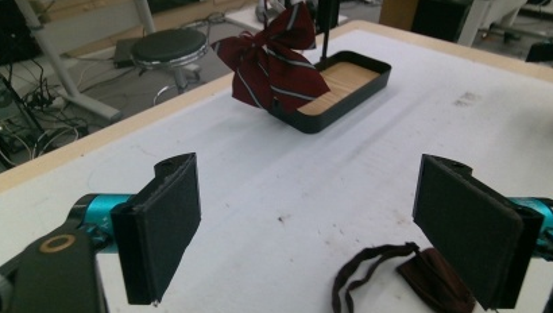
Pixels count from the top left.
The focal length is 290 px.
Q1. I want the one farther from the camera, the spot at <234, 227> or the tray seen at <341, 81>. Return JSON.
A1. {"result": "tray seen at <341, 81>"}

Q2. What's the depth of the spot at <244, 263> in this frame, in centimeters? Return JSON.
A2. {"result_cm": 25.4}

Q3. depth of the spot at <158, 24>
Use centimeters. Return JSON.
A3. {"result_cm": 239.4}

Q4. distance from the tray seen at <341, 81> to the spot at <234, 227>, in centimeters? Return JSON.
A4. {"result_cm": 29.9}

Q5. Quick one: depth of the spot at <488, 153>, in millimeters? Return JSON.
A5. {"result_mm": 349}

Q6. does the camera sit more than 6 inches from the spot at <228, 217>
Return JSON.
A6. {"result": true}

